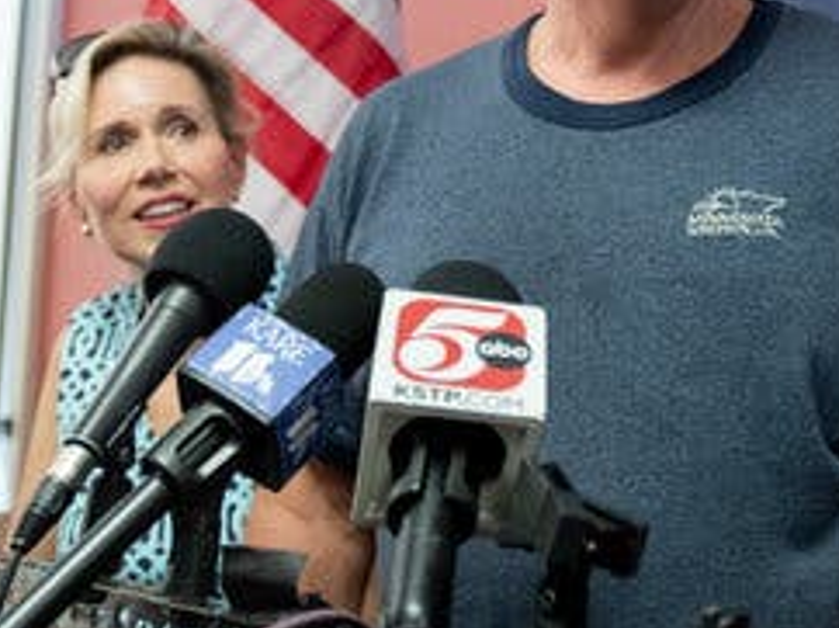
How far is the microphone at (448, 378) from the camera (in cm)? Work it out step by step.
Edges: (477, 265), (479, 533)
Physical size across the line of sight ≈ 12.6 cm
Apparent size = √((479 − 477)² + (533 − 265)²) = 268 px
Focal length ≈ 1350 px
Distance from the camera = focal length × physical size ÷ apparent size = 1350 × 12.6 ÷ 268 = 63.5 cm
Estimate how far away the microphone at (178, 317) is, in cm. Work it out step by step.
Edges: (272, 249), (11, 543)
Physical size across the line of sight ≈ 23.2 cm
Apparent size = √((272 − 11)² + (543 − 249)²) = 393 px
Distance from the camera = focal length × physical size ÷ apparent size = 1350 × 23.2 ÷ 393 = 79.7 cm
